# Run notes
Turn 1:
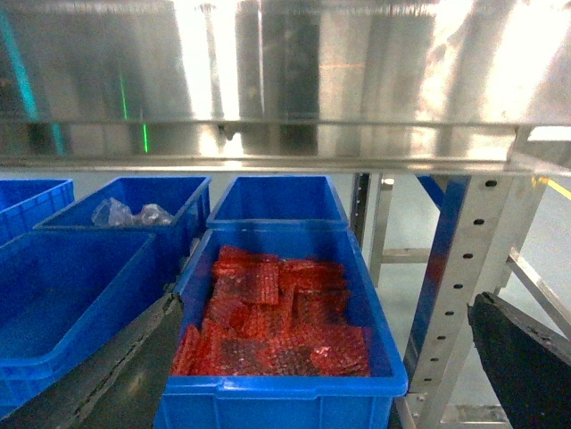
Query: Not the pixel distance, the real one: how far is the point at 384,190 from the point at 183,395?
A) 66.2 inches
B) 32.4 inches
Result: B) 32.4 inches
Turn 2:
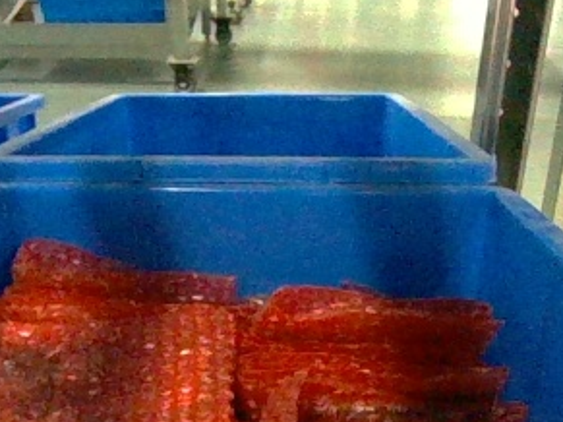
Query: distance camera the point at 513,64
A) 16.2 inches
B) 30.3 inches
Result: B) 30.3 inches
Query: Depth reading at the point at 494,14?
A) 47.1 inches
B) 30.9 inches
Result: B) 30.9 inches
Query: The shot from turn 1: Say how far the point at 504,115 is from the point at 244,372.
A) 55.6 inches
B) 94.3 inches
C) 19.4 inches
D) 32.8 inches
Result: C) 19.4 inches
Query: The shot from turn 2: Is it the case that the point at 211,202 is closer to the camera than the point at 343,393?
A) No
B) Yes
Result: A) No
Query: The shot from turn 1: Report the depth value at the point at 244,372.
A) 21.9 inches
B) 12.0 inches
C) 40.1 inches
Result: A) 21.9 inches
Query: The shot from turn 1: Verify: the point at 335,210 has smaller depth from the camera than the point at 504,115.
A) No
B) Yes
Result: A) No
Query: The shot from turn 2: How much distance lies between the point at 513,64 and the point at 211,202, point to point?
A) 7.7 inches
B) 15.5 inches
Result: B) 15.5 inches
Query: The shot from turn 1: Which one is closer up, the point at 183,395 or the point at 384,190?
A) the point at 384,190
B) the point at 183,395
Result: B) the point at 183,395
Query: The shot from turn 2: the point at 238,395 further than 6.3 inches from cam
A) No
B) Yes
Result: B) Yes
